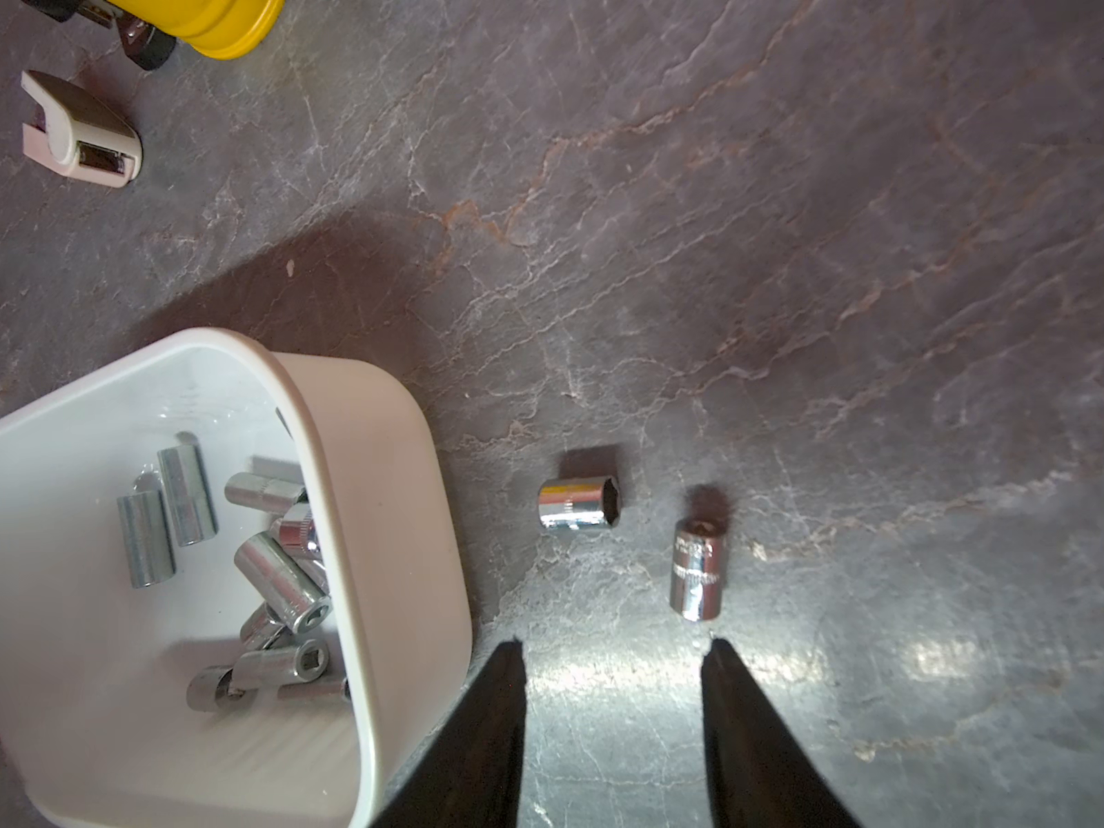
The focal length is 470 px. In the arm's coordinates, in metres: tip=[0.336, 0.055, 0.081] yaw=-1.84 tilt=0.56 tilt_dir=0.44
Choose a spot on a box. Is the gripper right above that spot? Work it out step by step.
Box: at (396, 501)
Spot straight below the gripper: (675, 570)
Offset right in the image ≈ -0.091 m
Offset up in the image ≈ 0.016 m
Image right, in the arm's axes = (cos(yaw), sin(yaw)) = (cos(-1.84), sin(-1.84)) = (-0.266, -0.964)
Image up, in the arm's axes = (-sin(yaw), cos(yaw)) = (0.964, -0.266)
Move = offset right · image right + offset up · image up = -0.091 · (-0.266, -0.964) + 0.016 · (0.964, -0.266) = (0.040, 0.083) m
Target = tip + move = (0.336, 0.055) + (0.040, 0.083) = (0.376, 0.138) m
Distance to move = √(0.040² + 0.083²) = 0.092 m
Lined up (within 0.02 m)? 0.092 ≥ 0.02, so no
